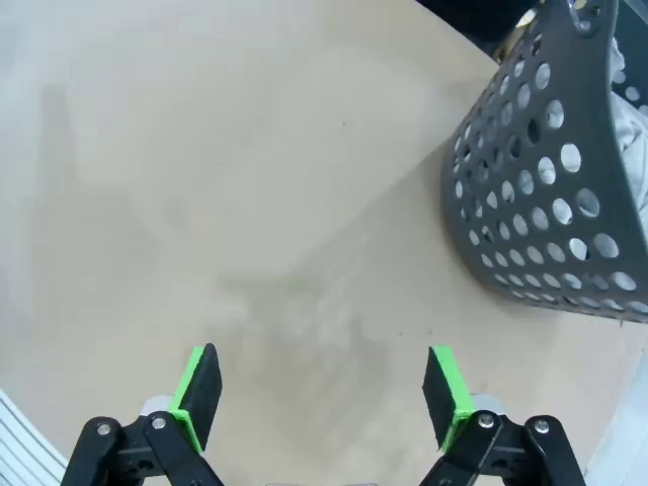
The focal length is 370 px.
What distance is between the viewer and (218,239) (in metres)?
0.269

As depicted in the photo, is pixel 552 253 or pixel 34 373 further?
pixel 34 373

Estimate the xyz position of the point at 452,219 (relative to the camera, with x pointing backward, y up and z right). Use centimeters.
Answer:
(-28.7, 2.7, 10.5)

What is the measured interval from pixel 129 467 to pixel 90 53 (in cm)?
36.6

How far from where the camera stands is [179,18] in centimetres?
29.1

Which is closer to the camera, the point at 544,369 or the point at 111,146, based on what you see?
the point at 111,146

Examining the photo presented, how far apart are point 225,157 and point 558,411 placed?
1.325 ft

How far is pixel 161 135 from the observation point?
0.273 m

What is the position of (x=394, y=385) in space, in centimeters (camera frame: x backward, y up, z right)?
(-27.6, -10.7, 5.6)

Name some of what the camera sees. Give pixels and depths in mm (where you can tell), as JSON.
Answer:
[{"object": "dark perforated basket", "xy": [536, 201], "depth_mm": 174}, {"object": "training pants", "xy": [634, 152]}]

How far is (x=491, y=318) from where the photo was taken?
29.9cm

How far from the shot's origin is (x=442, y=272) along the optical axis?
296mm

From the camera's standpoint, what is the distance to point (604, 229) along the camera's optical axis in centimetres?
12.9

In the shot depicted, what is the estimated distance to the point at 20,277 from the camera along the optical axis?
0.233 metres

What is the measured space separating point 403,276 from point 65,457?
1.083ft

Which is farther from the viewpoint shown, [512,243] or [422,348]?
[422,348]

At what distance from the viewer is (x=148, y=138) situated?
0.270 m

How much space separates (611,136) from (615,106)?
1.2 centimetres
